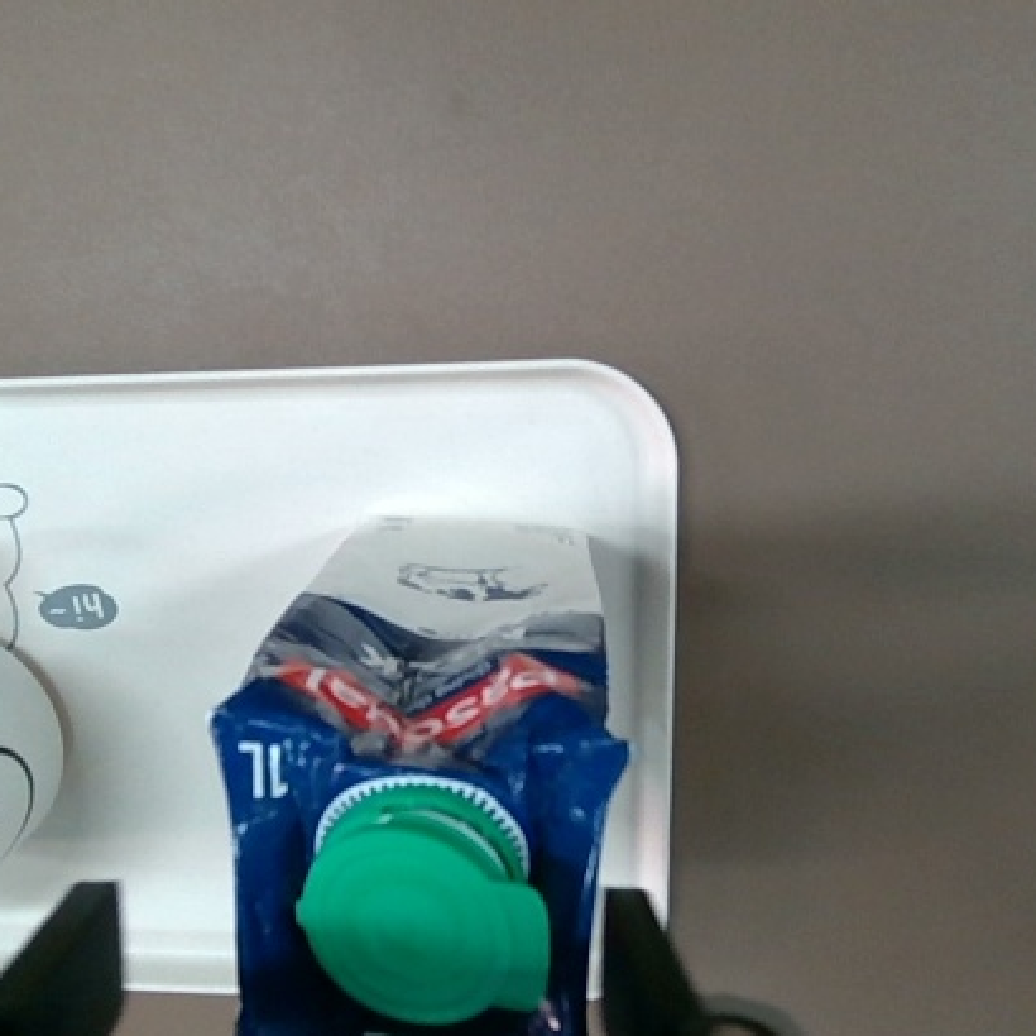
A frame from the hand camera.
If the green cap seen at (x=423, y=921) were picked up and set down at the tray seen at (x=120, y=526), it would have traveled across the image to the left.
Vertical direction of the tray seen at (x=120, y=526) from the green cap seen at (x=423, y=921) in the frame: up
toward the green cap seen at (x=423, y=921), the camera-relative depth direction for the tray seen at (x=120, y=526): closer
